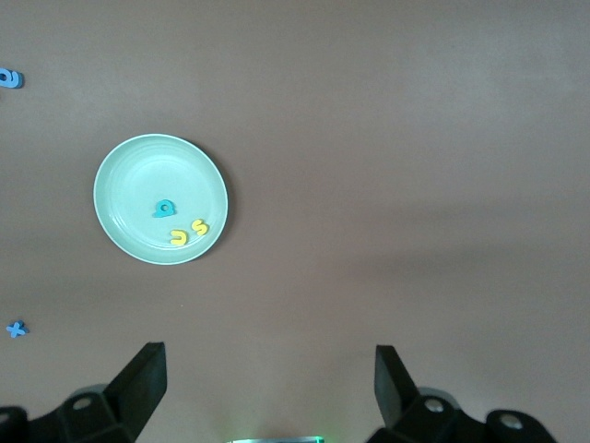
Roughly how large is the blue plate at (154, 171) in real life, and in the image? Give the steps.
Actual span ≈ 19.7 cm
Edge pixels: (94, 199), (227, 199)
Span in the image = 227 − 94 = 133 px
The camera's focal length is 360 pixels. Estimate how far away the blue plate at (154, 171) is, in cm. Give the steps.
Depth = focal length × actual span / span in the image = 360 × 19.7 / 133 = 53.3 cm
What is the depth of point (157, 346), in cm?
14.2
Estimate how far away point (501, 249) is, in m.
0.596
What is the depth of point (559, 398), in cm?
67.3
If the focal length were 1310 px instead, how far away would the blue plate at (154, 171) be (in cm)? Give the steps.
Depth = focal length × actual span / span in the image = 1310 × 19.7 / 133 = 194.0 cm
